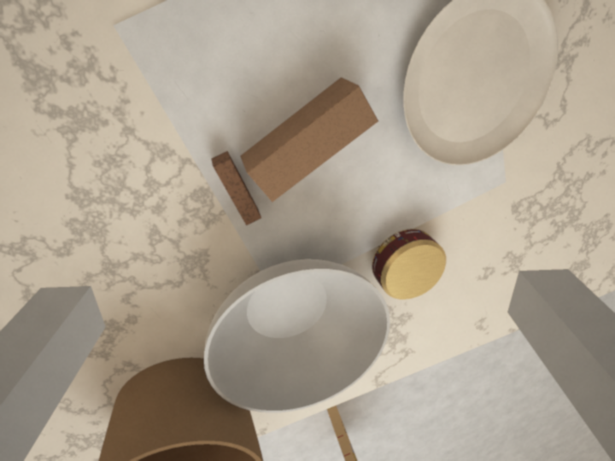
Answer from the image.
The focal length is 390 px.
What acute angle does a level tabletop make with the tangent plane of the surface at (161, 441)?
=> About 87 degrees
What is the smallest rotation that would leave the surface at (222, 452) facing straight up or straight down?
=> About 85 degrees
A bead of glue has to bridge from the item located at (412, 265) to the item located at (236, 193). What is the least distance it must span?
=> About 15.6 cm
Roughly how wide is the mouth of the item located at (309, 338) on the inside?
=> About 19.6 cm
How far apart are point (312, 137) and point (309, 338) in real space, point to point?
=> About 27.3 cm
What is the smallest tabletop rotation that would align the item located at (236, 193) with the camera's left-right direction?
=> About 69 degrees
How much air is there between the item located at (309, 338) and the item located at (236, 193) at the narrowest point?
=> About 4.7 cm
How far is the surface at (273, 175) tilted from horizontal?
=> About 0 degrees
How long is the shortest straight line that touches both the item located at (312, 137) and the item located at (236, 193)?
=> About 0.8 cm
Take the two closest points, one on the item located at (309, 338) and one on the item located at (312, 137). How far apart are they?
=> About 6.4 cm
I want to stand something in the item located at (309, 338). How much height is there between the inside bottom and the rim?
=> About 6.8 cm
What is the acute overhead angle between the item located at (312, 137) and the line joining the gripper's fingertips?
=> About 32 degrees
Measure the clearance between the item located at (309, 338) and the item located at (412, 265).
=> About 2.3 cm
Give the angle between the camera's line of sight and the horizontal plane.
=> About 56 degrees
